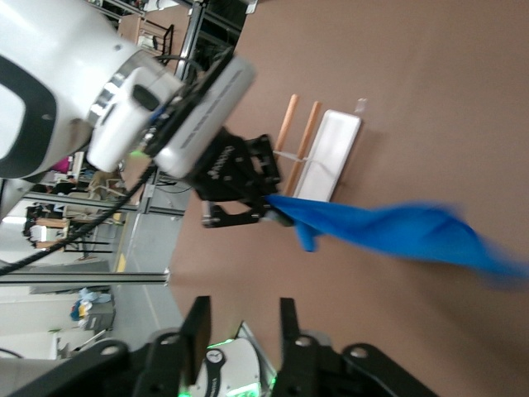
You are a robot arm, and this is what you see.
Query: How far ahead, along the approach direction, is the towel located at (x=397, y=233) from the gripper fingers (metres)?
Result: Approx. 0.180 m.
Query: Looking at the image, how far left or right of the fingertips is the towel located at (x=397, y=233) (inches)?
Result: It's 6.1 in to the right.
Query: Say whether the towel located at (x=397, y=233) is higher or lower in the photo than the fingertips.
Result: The towel located at (x=397, y=233) is higher in the photo.
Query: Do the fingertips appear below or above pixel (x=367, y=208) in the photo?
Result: The fingertips appear below pixel (x=367, y=208) in the photo.
